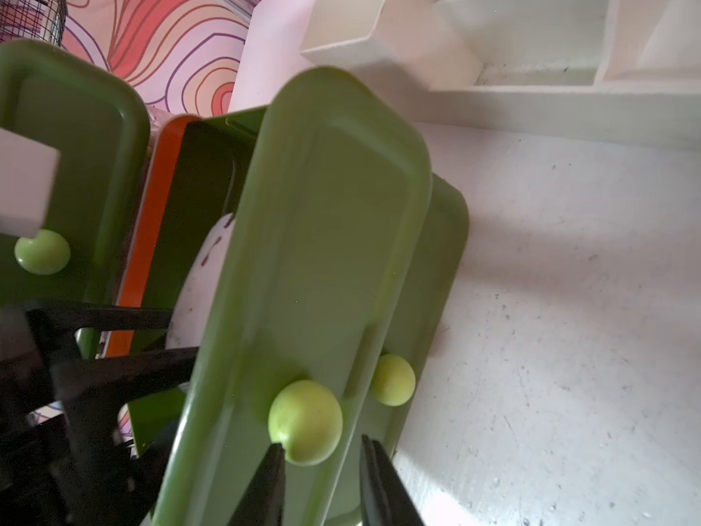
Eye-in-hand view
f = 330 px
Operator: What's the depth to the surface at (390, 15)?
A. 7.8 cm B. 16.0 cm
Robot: B
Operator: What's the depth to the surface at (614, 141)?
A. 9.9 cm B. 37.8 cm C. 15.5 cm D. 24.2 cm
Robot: C
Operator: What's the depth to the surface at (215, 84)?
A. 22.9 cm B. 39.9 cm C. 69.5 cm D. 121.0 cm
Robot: C
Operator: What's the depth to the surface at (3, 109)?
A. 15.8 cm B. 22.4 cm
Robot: A
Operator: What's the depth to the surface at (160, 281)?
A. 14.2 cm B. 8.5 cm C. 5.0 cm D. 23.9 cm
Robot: D
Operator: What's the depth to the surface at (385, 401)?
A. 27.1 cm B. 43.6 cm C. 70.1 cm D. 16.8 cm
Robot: D
